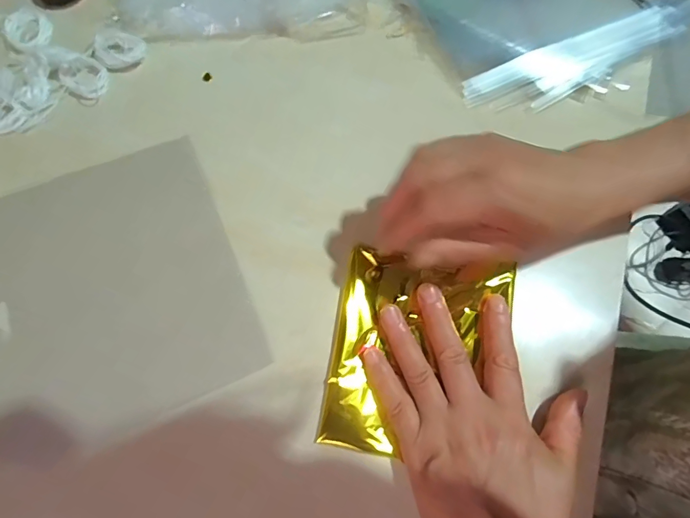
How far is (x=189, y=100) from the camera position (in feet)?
1.076

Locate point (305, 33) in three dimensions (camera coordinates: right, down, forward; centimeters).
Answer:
(-3.6, -20.6, 36.2)

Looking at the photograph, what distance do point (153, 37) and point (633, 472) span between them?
0.485 metres

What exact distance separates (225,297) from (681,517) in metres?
0.297

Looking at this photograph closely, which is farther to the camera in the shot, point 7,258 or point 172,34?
point 172,34

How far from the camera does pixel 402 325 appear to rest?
0.861ft

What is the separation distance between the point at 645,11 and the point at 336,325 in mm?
400

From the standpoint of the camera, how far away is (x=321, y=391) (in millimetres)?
257

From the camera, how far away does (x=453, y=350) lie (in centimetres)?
25.4

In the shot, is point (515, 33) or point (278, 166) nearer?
point (278, 166)

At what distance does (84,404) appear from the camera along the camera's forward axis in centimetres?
24.9

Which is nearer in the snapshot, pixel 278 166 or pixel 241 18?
pixel 278 166

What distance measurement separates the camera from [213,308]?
0.912 feet

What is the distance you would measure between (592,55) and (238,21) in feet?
1.032

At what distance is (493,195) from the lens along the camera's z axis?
211 mm

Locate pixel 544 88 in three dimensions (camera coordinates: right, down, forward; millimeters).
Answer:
(172, -147, 341)

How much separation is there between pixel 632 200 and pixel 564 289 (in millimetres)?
99

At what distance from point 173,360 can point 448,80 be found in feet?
1.036

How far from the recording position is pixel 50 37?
34.3cm

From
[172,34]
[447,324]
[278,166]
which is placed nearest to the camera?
[447,324]

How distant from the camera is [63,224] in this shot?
11.45 inches

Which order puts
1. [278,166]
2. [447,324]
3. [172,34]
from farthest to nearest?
[172,34]
[278,166]
[447,324]

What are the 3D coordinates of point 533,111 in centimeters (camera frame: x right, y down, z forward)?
(16.2, -12.6, 34.0)
